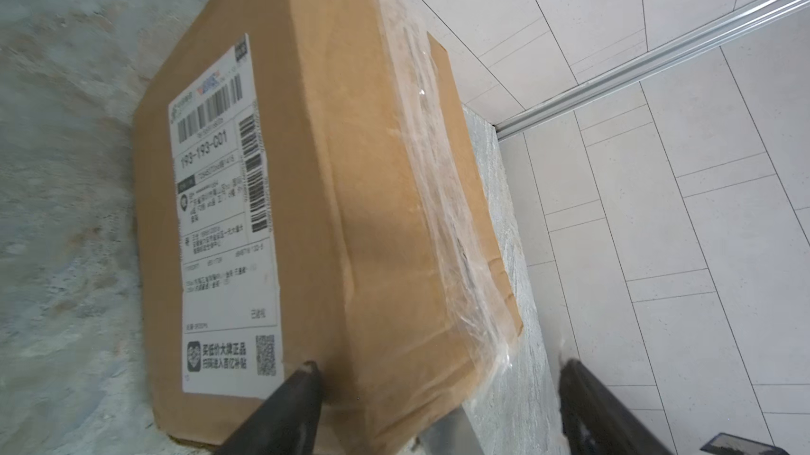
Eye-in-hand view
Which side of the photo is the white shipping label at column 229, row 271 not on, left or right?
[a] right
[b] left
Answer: [a] right
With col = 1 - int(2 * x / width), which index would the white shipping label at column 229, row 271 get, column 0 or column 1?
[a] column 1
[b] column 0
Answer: [a] column 1
